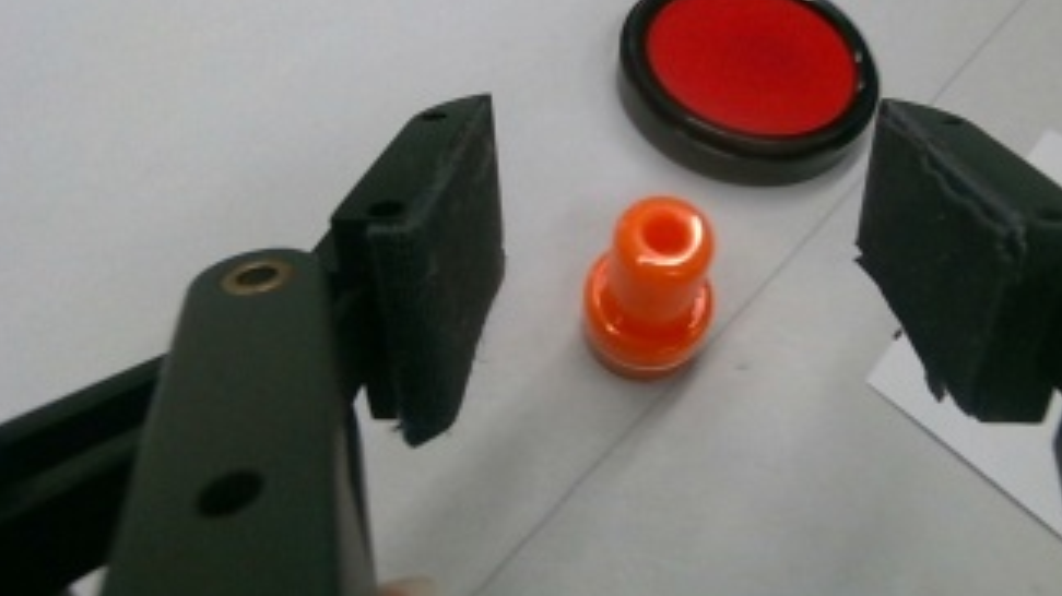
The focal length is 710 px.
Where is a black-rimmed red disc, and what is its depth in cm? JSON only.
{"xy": [748, 73], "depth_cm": 18.1}
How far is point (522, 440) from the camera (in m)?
0.135
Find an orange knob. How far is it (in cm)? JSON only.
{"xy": [647, 293], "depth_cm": 12.4}
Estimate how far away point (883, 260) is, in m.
0.107
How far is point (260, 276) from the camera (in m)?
0.077
